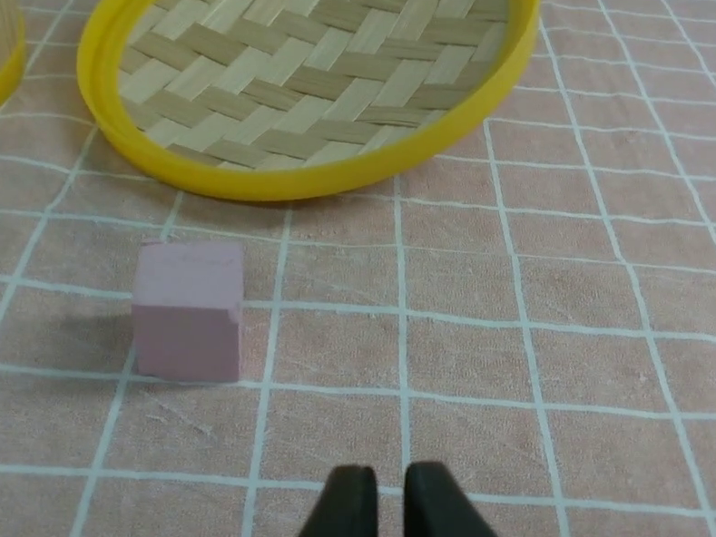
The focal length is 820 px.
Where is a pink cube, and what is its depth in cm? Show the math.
Location: (190, 274)
Edge pixels: (187, 242), (187, 381)
Apparent size = 381 - 242 = 139 px
Real size ≈ 4.7 cm
Distance = focal length × real size / apparent size = 820 × 4.7 / 139 = 27.7 cm
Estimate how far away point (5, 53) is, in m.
0.396
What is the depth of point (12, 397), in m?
0.271
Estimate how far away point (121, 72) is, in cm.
41.4
